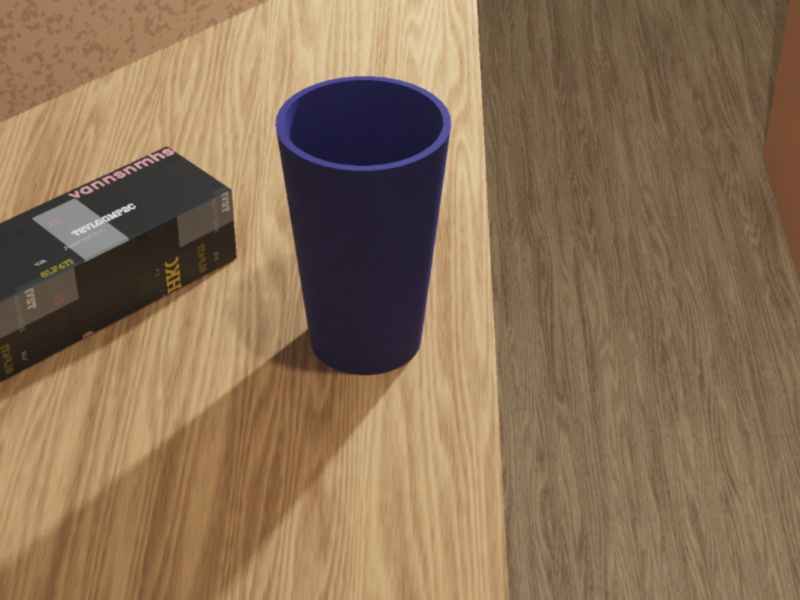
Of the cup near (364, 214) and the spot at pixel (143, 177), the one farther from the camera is the spot at pixel (143, 177).
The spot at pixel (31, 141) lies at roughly 0.776 metres from the camera.
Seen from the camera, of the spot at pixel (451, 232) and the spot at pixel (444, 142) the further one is the spot at pixel (451, 232).
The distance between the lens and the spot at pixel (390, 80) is 0.620 metres.
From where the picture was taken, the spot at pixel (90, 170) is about 0.757 metres away.
